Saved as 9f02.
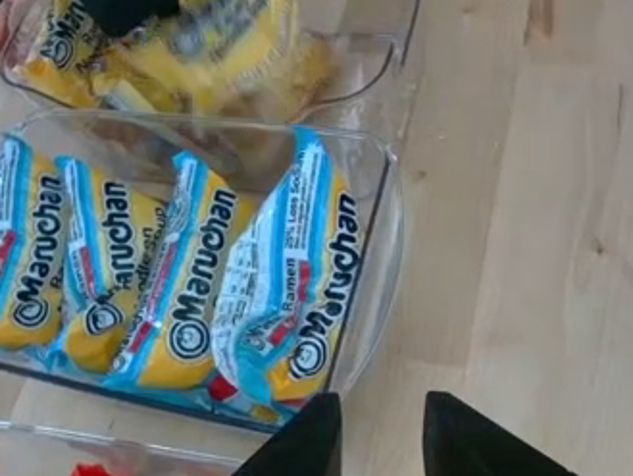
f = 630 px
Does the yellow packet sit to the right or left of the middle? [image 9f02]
left
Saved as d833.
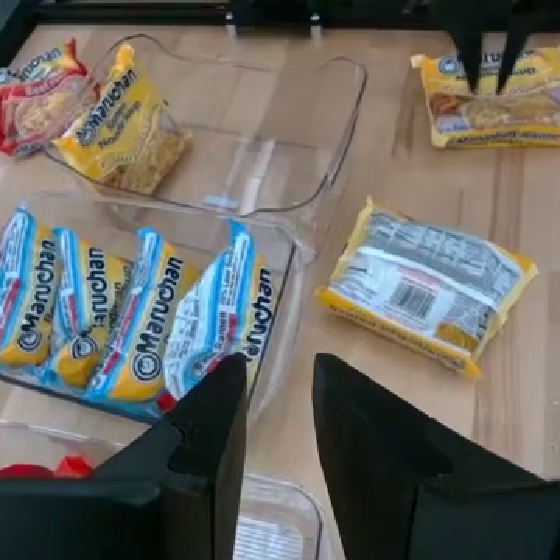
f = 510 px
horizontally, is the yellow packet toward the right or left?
right
